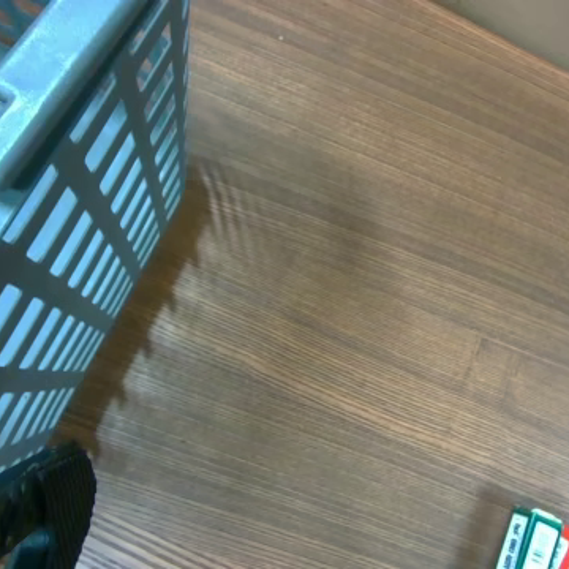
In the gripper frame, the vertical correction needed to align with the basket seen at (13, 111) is 5.8 centimetres up.
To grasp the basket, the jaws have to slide left.
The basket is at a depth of 10.7 centimetres.
